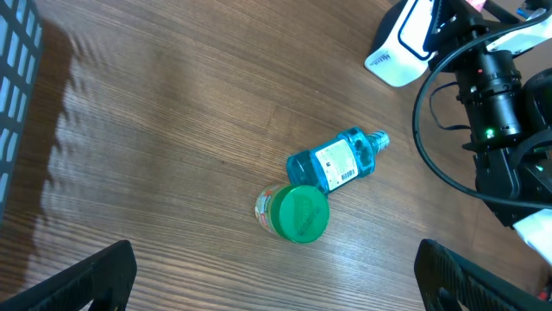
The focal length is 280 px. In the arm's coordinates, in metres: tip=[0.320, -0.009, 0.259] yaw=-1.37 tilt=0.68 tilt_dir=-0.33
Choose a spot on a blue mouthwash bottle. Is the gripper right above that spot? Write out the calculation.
Blue mouthwash bottle: pixel (324, 167)
Where the gripper would land: (190, 206)
Gap right in the image ≈ 0.172 m
Gap up in the image ≈ 0.054 m
Image right, in the arm's axes = (cos(yaw), sin(yaw)) = (cos(-1.37), sin(-1.37)) = (0.199, -0.980)
Image up, in the arm's axes = (-sin(yaw), cos(yaw)) = (0.980, 0.199)
Move = gap right × image right + gap up × image up = 0.172 × (0.199, -0.980) + 0.054 × (0.980, 0.199) = (0.087, -0.158) m
New position = tip + move = (0.320, -0.009) + (0.087, -0.158) = (0.407, -0.167) m
Distance to move = √(0.087² + (-0.158)²) = 0.180 m
Lined up (within 0.02 m)? 0.180 ≥ 0.02, so no
